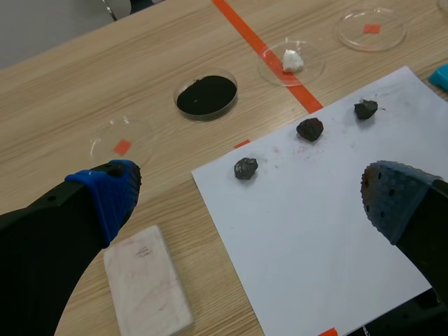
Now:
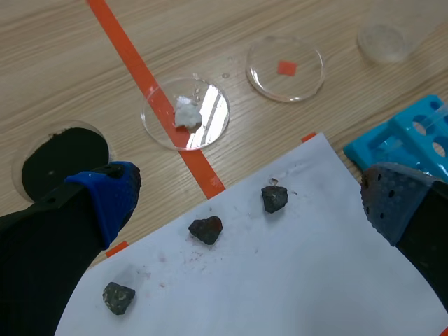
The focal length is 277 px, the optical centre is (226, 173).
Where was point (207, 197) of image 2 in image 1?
[309, 113]
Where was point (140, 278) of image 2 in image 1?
[260, 162]
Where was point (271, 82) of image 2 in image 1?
[358, 39]
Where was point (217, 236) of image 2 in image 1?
[319, 135]
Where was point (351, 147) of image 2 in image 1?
[436, 74]
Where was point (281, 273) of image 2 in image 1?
[374, 161]
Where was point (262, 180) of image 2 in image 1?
[355, 101]
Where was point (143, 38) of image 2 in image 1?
[256, 22]
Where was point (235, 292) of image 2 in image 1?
[335, 173]
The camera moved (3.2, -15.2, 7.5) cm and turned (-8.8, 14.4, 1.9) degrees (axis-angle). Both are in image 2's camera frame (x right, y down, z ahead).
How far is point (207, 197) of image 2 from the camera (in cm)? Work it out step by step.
In image 1: (309, 113)
Lens distortion: small
With the camera's turn undone = (309, 113) rotated by (8.8, -14.4, -1.9) degrees = (236, 68)
Parallax in y = 68 - 197 = -129 px
Pixels from centre = 68 - 173 = -105 px
Depth = (focal length × move down - pixels from centre × move ahead) / parallax = (277 × (-15.2) - (-105) × 7.5) / (-129) = (-4210.4 - (-787.5)) / (-129) = -3422.9 / (-129) = 26.5 cm
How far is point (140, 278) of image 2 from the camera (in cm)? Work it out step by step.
In image 1: (260, 162)
Lens distortion: small
With the camera's turn undone = (260, 162) rotated by (8.8, -14.4, -1.9) degrees = (189, 119)
Parallax in y = 119 - 278 = -159 px
Pixels from centre = 119 - 173 = -54 px
Depth = (focal length × move down - pixels from centre × move ahead) / parallax = (277 × (-15.2) - (-54) × 7.5) / (-159) = (-4210.4 - (-405)) / (-159) = -3805.4 / (-159) = 23.9 cm
